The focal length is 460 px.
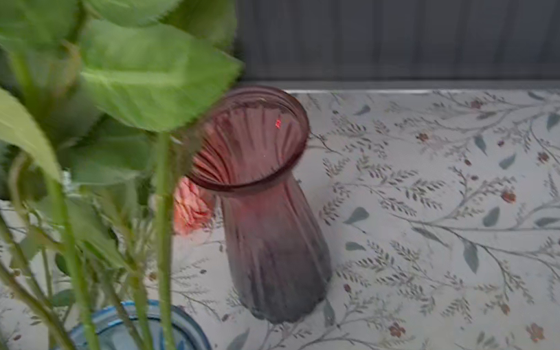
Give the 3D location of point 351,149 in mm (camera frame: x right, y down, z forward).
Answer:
(94, -31, 600)

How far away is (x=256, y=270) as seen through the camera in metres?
0.405

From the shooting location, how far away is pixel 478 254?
483 millimetres

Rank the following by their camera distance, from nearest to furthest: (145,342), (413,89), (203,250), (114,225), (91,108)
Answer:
(91,108) < (114,225) < (145,342) < (203,250) < (413,89)

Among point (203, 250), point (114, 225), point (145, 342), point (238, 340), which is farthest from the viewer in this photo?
point (203, 250)

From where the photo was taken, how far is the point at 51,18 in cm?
14.2

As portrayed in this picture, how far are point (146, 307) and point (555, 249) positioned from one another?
42.3 cm

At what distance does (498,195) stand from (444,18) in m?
0.236

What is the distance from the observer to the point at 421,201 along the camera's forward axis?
535 mm

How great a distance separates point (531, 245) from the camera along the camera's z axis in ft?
1.569

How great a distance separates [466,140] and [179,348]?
0.457 meters

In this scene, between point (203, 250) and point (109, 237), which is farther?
point (203, 250)

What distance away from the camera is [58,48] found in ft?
0.491

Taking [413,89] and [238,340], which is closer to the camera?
[238,340]

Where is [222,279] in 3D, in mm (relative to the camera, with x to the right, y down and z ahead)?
(-63, 109, 517)

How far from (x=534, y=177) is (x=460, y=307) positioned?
0.607 feet

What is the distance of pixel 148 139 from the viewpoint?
0.183m

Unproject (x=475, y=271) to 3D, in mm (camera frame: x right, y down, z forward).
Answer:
(203, 94, 471)

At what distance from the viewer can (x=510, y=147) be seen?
560mm

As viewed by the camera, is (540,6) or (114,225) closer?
(114,225)

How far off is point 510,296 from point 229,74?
0.414m

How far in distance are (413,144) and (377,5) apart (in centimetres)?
18.2

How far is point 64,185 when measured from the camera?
0.578ft
